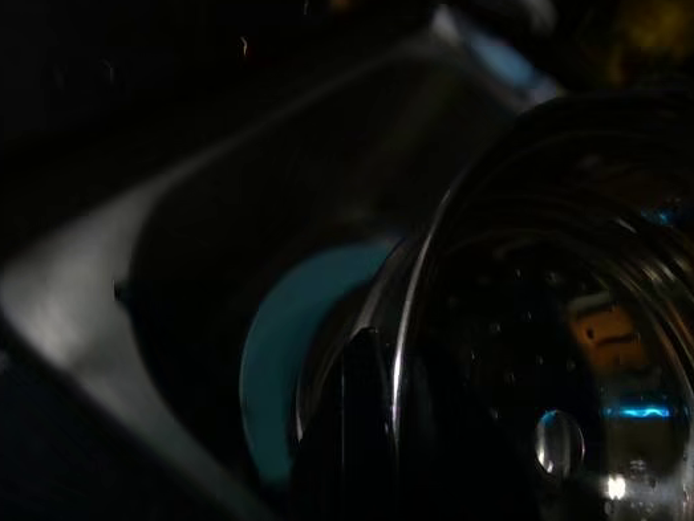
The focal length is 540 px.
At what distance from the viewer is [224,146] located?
236mm

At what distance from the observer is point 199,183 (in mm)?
226

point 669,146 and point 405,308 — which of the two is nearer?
point 405,308

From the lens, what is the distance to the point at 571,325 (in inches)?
7.39

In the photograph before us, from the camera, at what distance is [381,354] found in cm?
8.7

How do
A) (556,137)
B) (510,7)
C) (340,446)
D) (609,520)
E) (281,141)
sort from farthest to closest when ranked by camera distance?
1. (510,7)
2. (281,141)
3. (609,520)
4. (556,137)
5. (340,446)

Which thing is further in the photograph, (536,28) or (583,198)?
(536,28)

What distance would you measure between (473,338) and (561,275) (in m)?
0.041

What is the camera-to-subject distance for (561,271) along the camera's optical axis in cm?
18.4

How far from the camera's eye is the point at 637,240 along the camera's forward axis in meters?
0.182

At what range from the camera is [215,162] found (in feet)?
0.764

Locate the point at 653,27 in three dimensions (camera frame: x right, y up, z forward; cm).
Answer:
(22.4, 17.1, 39.9)

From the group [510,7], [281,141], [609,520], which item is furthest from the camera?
[510,7]

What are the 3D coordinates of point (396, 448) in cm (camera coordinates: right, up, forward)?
(0.7, -2.6, 7.4)

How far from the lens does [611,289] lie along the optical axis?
0.188 meters

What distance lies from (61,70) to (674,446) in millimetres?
240

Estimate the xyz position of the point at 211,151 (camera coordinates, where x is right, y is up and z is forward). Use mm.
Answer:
(-58, 47, 230)

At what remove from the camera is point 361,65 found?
1.077 feet

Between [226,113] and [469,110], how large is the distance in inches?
8.29

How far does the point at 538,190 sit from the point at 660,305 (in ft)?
0.218

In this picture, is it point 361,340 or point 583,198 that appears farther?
point 583,198
